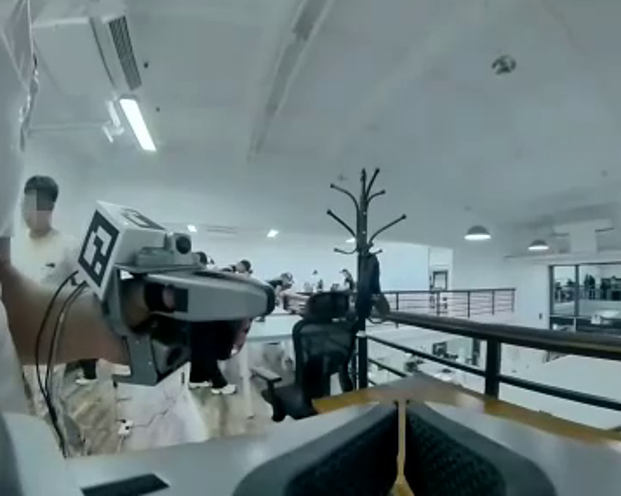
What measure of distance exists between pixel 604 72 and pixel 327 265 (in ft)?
18.902

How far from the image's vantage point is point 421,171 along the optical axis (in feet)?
15.280

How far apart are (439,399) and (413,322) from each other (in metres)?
0.594

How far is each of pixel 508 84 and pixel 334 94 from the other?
2159mm

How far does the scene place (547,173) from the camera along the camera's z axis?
3406 mm

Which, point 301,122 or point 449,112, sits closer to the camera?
point 449,112

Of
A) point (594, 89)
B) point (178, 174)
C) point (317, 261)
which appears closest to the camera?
point (594, 89)

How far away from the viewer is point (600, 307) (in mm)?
3600

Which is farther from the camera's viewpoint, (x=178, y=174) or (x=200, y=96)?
(x=178, y=174)

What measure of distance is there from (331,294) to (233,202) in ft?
13.236

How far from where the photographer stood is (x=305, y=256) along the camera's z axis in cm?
592.8

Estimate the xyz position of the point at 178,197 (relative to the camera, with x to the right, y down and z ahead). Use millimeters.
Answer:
(-2442, -921, 4933)

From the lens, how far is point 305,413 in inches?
54.64

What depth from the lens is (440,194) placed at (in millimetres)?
5140

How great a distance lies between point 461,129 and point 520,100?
3.232ft

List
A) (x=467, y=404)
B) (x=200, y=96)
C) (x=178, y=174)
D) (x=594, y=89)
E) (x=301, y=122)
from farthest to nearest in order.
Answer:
1. (x=178, y=174)
2. (x=301, y=122)
3. (x=200, y=96)
4. (x=594, y=89)
5. (x=467, y=404)

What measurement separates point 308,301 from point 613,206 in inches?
266.65

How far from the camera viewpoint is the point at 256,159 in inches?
192.30

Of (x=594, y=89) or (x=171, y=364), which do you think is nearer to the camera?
(x=171, y=364)

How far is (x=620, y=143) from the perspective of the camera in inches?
79.68

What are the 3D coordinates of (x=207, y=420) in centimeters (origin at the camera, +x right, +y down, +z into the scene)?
(-103.7, 152.3, 221.3)

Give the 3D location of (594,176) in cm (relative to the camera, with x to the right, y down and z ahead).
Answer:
(490.4, -150.1, 287.8)

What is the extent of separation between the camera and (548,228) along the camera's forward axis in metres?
4.658
